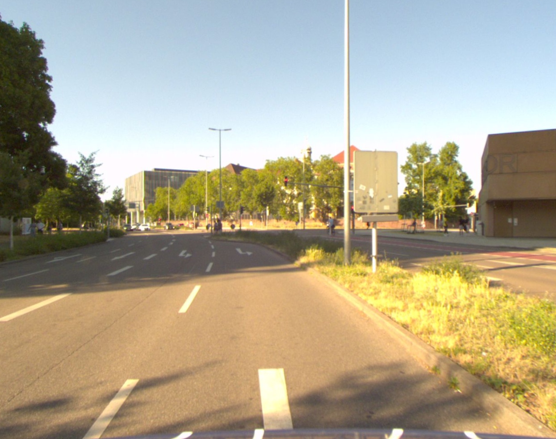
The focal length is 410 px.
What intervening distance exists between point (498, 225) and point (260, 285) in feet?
94.3

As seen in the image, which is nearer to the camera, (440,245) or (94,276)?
(94,276)

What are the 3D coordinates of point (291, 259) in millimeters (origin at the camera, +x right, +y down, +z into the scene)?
(453, 1567, 15890)

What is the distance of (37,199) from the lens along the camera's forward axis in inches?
810

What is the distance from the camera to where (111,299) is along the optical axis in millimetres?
9122

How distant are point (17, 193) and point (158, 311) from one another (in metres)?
16.0

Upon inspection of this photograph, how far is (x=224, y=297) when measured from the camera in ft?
29.5

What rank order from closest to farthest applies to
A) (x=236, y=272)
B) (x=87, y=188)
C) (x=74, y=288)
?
1. (x=74, y=288)
2. (x=236, y=272)
3. (x=87, y=188)

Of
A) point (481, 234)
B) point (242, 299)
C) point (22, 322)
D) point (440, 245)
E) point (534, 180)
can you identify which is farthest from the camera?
point (481, 234)

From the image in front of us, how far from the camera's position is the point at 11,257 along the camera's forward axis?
18.5 metres

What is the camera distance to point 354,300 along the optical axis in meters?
7.70

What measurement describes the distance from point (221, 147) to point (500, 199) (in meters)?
28.9

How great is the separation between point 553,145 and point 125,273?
28763 mm

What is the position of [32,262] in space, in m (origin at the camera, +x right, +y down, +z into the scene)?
(-11.80, 2.08, 19.00)

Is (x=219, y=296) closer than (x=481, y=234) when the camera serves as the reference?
Yes

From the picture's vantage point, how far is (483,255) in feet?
62.9

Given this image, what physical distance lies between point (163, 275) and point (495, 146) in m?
26.5

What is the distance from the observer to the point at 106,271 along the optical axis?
14719 millimetres

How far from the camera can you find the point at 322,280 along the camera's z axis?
1027cm

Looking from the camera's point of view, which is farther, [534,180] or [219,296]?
[534,180]

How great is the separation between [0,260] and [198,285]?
40.1 ft

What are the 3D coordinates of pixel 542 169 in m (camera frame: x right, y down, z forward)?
(17.88, -3.37, 28.84)

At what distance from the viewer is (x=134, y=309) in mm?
7916
